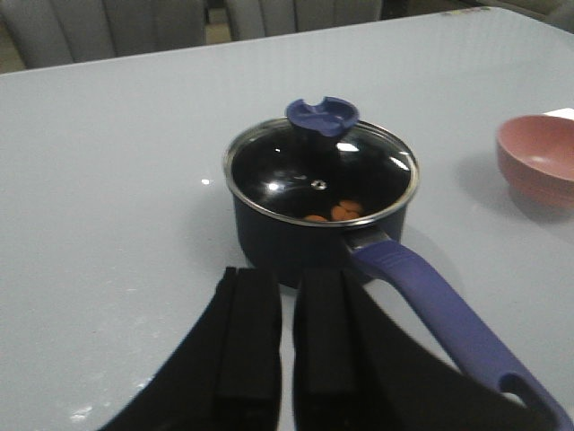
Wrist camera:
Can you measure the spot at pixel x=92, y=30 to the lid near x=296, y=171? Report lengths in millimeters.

1016

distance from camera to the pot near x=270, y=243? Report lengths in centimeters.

36.0

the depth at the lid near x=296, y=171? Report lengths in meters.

0.422

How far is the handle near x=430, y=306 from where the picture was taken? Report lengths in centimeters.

25.5

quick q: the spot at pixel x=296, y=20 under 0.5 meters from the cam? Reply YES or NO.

NO

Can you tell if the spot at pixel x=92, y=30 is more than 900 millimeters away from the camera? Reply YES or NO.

YES

